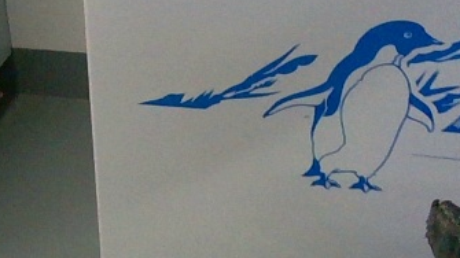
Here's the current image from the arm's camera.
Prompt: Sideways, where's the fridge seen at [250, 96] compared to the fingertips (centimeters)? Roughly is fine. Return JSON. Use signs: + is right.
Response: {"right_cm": 5}

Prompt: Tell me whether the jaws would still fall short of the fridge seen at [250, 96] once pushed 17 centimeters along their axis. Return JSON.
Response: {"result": true}

